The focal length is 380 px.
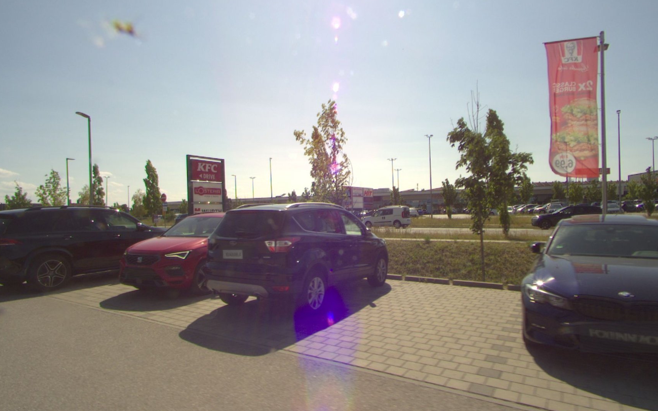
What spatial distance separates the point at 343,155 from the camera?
46.5 ft

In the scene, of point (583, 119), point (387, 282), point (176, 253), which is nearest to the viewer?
point (176, 253)

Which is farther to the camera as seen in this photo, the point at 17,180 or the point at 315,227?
the point at 17,180

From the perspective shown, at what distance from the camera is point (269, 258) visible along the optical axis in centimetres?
525

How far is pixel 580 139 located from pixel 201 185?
17.3 meters

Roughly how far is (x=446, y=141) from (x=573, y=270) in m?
8.94

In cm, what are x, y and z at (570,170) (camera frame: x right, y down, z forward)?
(708, -99, 1114)

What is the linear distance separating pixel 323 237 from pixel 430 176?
44943 millimetres

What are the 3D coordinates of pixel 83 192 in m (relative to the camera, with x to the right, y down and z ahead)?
(-50.61, -2.50, 77.95)

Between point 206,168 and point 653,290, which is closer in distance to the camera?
point 653,290

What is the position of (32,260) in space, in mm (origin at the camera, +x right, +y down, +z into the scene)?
(-6067, 1088, 7687)

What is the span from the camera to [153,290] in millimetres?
7841

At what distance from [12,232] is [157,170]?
32.4 metres

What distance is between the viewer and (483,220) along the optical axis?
1212 centimetres

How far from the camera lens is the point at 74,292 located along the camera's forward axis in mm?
7702

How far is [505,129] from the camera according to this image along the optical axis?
19.4 meters

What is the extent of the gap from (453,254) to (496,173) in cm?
473

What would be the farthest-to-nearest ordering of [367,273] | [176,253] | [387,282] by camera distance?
[387,282], [367,273], [176,253]

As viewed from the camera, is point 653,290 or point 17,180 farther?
point 17,180

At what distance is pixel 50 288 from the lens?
795 centimetres

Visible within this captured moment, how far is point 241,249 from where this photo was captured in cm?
549

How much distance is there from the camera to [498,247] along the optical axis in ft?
49.1

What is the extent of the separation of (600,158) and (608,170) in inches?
15.3
